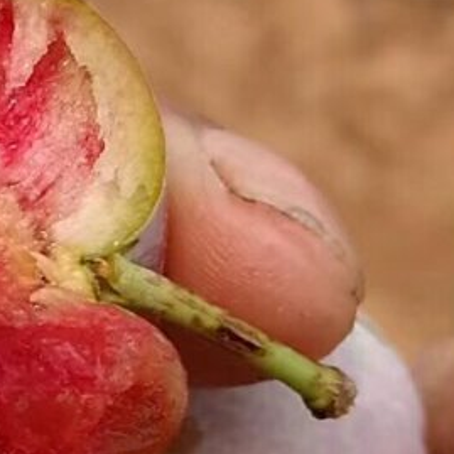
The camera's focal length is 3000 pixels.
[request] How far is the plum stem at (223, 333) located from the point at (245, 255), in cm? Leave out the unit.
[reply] 1.8
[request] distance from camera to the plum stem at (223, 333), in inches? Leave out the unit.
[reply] 7.3
